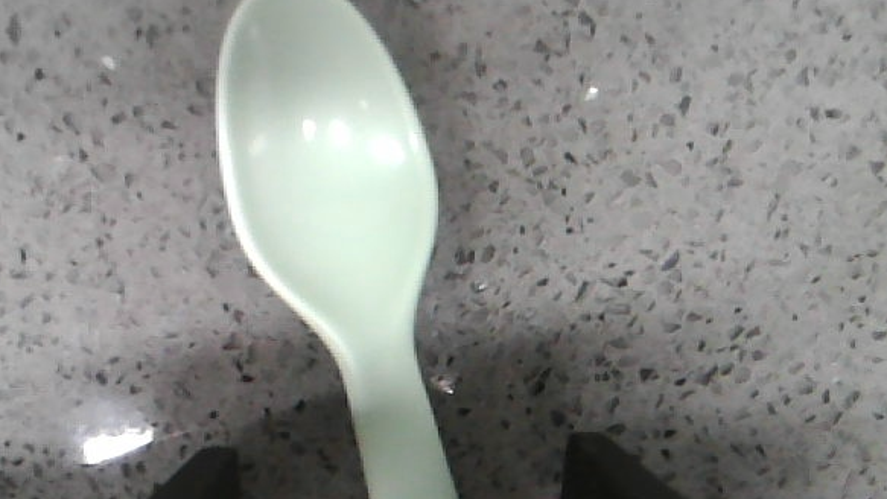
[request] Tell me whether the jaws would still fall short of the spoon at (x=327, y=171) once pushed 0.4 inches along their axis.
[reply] Yes.
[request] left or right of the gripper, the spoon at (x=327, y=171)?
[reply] Left, judging by the image.
